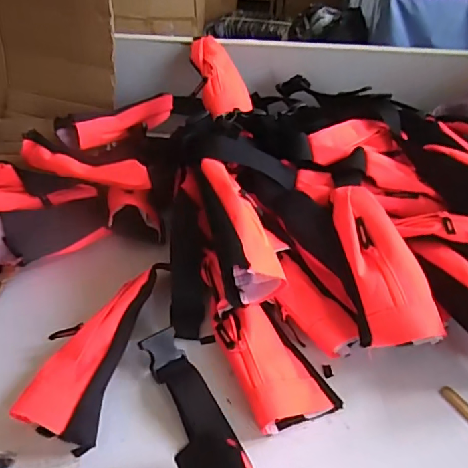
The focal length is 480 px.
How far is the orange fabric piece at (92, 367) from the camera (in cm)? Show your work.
Edge pixels: (162, 263), (63, 441)
Actual span ≈ 24.3 cm
Span in the image = √((162 − 63)² + (441 − 263)²) = 204 px
Distance = focal length × actual span ÷ span in the image = 480 × 24.3 ÷ 204 = 57.2 cm
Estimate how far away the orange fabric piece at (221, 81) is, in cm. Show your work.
Edge pixels: (207, 36), (230, 113)
Actual span ≈ 13.7 cm
Span in the image = √((230 − 207)² + (113 − 36)²) = 80 px
Distance = focal length × actual span ÷ span in the image = 480 × 13.7 ÷ 80 = 82.2 cm
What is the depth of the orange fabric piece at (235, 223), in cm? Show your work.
Edge pixels: (218, 160), (255, 303)
Actual span ≈ 18.3 cm
Span in the image = √((255 − 218)² + (303 − 160)²) = 148 px
Distance = focal length × actual span ÷ span in the image = 480 × 18.3 ÷ 148 = 59.4 cm
